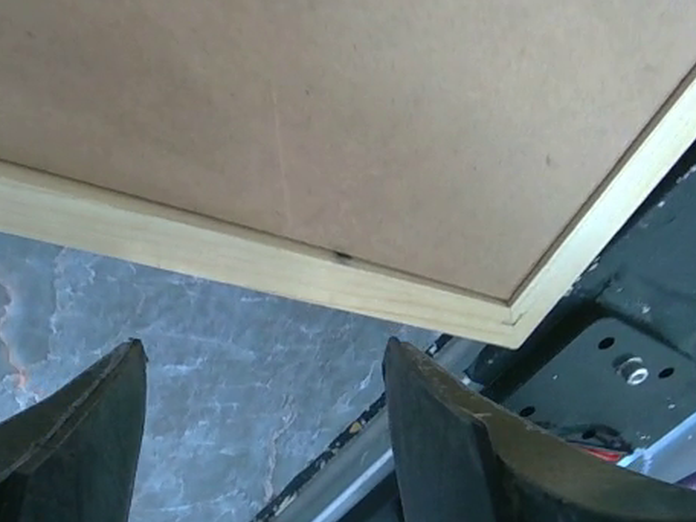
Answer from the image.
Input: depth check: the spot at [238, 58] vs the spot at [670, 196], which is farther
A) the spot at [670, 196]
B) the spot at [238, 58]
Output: A)
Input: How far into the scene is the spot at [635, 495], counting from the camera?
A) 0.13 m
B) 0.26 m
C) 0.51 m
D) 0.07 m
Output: D)
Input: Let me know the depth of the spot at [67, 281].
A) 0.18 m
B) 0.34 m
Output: A)
